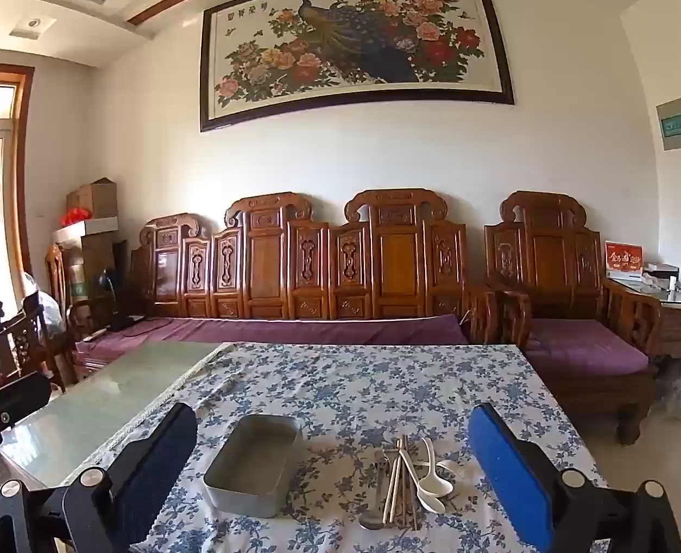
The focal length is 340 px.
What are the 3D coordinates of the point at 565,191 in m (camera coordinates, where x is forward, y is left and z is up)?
(1.497, -1.229, 0.505)

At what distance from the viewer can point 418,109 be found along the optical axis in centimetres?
160.4

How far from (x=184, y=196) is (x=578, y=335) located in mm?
2298

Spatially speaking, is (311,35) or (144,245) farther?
(144,245)

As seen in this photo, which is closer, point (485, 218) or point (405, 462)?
point (405, 462)

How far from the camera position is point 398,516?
387 millimetres

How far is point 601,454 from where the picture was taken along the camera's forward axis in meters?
0.876

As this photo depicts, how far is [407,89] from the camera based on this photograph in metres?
1.579

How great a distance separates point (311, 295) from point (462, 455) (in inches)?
51.56

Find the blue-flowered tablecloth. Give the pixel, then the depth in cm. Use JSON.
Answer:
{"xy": [362, 382], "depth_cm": 80.8}

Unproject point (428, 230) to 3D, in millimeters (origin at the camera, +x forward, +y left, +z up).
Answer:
(1638, -439, 238)

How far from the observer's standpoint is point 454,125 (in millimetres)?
1581

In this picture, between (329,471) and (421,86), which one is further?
(421,86)

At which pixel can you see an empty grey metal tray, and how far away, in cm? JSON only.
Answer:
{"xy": [253, 463], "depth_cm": 51.7}

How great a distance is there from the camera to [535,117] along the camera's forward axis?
1466mm

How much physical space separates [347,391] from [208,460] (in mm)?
369

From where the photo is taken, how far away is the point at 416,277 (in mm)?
1641

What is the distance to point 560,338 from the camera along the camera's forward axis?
114.9 centimetres

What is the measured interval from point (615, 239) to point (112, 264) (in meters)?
3.210
